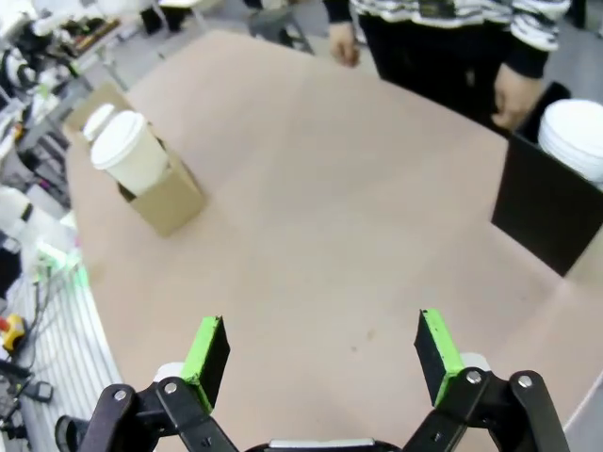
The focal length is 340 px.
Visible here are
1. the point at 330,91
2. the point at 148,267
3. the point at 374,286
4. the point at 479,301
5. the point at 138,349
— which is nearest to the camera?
the point at 479,301

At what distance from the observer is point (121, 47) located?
4.255 metres

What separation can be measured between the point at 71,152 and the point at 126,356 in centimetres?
72.5

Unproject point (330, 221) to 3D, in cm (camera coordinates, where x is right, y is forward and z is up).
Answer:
(3.5, 42.1, 1.4)

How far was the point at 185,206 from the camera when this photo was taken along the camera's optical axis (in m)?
0.481

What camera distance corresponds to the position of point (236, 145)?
559 mm

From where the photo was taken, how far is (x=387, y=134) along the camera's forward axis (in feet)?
1.530

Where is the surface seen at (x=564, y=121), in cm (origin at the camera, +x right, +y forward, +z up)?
(22.7, 22.2, 9.7)

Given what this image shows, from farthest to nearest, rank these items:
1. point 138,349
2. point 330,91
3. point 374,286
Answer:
point 330,91 > point 138,349 > point 374,286

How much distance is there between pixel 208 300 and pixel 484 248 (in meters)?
0.334

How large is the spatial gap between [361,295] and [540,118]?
0.863 feet

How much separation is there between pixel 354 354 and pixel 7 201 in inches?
33.14

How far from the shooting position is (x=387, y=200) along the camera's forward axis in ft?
1.346

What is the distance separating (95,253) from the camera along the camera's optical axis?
0.543 metres

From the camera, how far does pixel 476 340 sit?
11.61 inches

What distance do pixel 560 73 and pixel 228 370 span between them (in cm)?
238.6

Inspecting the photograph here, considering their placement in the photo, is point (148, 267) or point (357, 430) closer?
point (357, 430)

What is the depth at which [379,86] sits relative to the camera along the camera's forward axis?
0.529m

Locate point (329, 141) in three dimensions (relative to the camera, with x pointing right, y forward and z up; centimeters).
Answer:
(4.1, 49.4, 13.6)

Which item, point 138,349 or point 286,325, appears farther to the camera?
point 138,349

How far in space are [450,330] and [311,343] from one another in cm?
14.5

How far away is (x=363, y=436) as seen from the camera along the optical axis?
0.283 metres

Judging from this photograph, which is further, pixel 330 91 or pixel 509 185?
pixel 330 91
